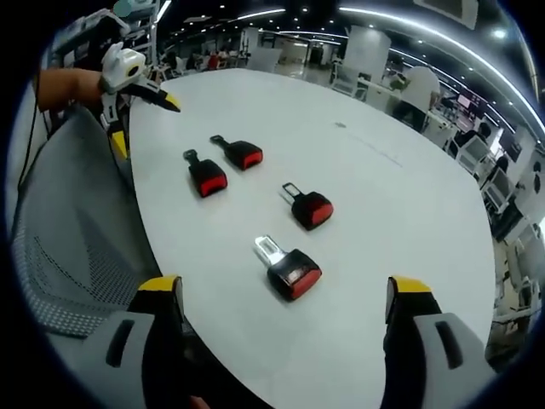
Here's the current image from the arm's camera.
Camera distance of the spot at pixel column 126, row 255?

The camera is 191 millimetres from the spot at pixel column 126, row 255.

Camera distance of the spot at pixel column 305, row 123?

The camera is 568 millimetres from the spot at pixel column 305, row 123.

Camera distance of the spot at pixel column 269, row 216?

The camera is 281 millimetres from the spot at pixel column 269, row 216.

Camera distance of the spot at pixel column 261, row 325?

The camera is 170 millimetres from the spot at pixel column 261, row 325.

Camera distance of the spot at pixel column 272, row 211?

The camera is 289 millimetres from the spot at pixel column 272, row 211.

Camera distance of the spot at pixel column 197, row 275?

The camera is 199 millimetres from the spot at pixel column 197, row 275.

